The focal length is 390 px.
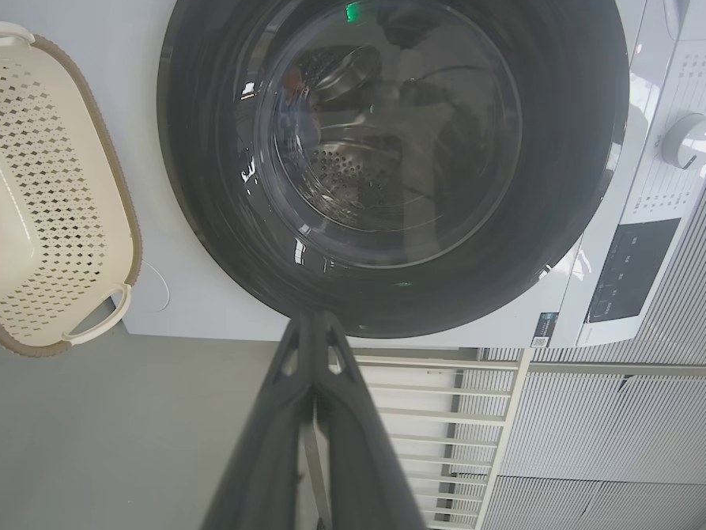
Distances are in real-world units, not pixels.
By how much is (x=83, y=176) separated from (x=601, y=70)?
21.35 inches

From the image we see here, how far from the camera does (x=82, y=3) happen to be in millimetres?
355

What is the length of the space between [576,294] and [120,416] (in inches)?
27.97

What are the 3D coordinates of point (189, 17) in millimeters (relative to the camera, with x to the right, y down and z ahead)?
(-148, -224, 333)

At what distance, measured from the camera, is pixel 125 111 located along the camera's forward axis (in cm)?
41.2

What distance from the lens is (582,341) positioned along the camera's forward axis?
0.534m

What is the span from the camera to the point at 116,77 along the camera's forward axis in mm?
392

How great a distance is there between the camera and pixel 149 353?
715 mm

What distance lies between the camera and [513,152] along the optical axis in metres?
0.409

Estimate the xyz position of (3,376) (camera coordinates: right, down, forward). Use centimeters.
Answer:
(-40.9, 13.2, 42.2)

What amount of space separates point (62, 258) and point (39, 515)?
333mm

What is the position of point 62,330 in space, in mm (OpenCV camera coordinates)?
(-300, 68, 380)

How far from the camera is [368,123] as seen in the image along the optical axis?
43.8cm

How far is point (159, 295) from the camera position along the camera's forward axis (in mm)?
559

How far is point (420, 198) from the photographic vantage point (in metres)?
0.464

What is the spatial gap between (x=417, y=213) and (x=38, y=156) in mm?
451

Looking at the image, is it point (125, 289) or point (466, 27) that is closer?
point (466, 27)

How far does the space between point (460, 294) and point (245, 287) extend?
26.0 cm

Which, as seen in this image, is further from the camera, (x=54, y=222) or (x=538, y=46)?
(x=54, y=222)

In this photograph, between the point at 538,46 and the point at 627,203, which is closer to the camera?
the point at 538,46

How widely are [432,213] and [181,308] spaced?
0.387 m
